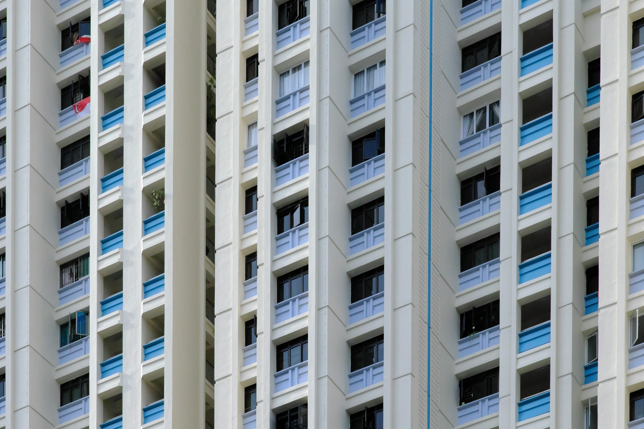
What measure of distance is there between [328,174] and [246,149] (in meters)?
4.24

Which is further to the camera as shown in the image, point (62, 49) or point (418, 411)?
point (62, 49)

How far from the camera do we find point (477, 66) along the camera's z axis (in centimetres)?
6637

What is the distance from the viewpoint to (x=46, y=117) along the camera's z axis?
72875 mm

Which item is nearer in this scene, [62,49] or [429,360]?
[429,360]

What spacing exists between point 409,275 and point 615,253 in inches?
292

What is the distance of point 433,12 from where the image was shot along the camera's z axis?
216 ft

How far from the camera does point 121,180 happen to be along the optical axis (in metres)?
70.3

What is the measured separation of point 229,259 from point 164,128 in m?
6.96

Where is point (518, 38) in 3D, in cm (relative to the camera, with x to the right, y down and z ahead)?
(712, -637, 6456)

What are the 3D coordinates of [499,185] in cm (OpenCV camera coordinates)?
(647, -108, 6516)

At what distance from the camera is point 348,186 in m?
64.9

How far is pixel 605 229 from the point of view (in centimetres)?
5993

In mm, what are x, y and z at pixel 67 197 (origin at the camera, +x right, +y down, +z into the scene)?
(-10265, -694, 72172)

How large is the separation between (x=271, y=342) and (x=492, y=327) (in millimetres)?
7883

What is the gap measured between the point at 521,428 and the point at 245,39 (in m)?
18.4

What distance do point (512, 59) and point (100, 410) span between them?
811 inches

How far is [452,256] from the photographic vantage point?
212ft

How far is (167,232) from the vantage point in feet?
223

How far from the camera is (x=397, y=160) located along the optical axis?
63809 millimetres
